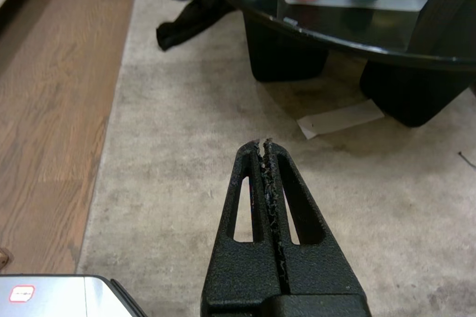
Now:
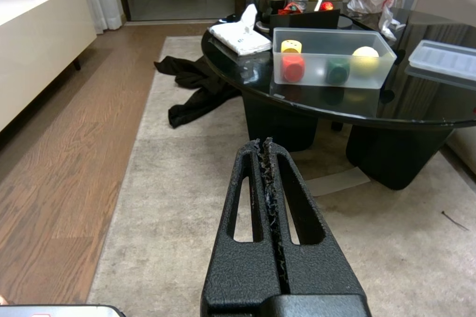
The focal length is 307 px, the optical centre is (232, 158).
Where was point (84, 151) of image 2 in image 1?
[63, 80]
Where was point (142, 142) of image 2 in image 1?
[129, 69]
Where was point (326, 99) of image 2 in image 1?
[348, 23]
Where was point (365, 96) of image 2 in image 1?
[399, 20]
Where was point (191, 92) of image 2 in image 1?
[182, 4]
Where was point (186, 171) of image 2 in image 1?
[180, 103]
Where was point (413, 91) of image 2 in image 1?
[463, 15]
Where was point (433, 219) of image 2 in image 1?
[448, 161]
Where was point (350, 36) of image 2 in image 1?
out of view
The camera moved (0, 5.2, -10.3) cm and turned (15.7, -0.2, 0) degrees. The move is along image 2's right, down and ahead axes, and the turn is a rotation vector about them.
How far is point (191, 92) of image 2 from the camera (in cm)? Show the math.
Same point in image 1: (182, 4)
Lens distortion: small
Without the rotation = (182, 4) rotated by (-15.7, 0.2, 0) degrees = (188, 99)
Disparity in y = 99 - 92 = 7 px, too small to triangulate
Depth by eye ≈ 153.5 cm
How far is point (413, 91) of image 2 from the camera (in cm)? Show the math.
Same point in image 1: (463, 15)
Lens distortion: small
Without the rotation = (463, 15) rotated by (-15.7, 0.2, 0) degrees = (446, 108)
Disparity in x = 446 - 413 = 33 px
Pixels from centre = 446 - 232 = 214 px
Depth = (focal length · move right - pixels from centre · move ahead) / disparity = (307 · 0 - 214 · (-10.3)) / 33 = (0 - (-2204.2)) / 33 = 2204.2 / 33 = 66.8 cm
